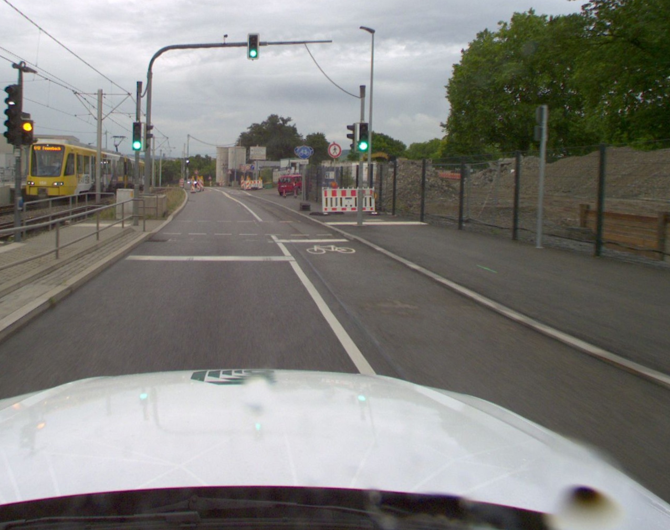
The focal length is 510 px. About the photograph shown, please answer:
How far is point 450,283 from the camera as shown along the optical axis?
297 inches

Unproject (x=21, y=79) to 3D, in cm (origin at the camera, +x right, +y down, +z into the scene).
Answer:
(-744, -425, 1042)

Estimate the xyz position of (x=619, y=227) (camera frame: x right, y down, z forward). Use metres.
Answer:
(7.48, -1.16, 15.86)

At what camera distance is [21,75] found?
10391 mm

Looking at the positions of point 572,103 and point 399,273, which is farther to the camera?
point 572,103

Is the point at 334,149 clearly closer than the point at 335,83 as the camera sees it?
No

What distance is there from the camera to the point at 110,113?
3077 cm

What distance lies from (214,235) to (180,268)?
5261 mm

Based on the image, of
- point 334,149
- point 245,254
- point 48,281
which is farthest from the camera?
point 334,149

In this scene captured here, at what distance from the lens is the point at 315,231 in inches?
586

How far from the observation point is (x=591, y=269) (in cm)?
902

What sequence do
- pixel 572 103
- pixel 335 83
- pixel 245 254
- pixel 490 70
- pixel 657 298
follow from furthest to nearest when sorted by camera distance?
1. pixel 572 103
2. pixel 490 70
3. pixel 335 83
4. pixel 245 254
5. pixel 657 298

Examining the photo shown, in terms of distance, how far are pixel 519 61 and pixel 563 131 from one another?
60.7 ft

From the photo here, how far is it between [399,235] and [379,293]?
6208 mm

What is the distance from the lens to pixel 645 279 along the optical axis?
8.44 meters

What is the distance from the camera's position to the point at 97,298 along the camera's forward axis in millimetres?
6086

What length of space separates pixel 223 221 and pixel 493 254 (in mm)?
9696

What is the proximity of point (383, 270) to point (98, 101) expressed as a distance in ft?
95.8

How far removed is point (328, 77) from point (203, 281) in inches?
487

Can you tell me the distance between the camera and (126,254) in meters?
9.56

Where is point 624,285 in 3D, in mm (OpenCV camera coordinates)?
(3702, 180, 7891)

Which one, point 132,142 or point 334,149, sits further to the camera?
point 334,149

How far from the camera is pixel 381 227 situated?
613 inches
